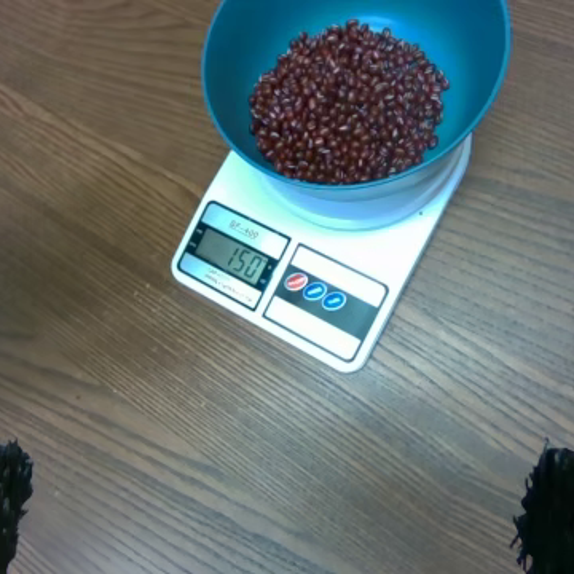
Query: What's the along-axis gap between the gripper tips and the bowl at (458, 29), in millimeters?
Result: Roughly 271 millimeters.
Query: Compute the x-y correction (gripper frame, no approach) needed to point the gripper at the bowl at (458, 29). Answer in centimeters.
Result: The gripper should go 10.3 centimeters to the right and 8.3 centimeters up.
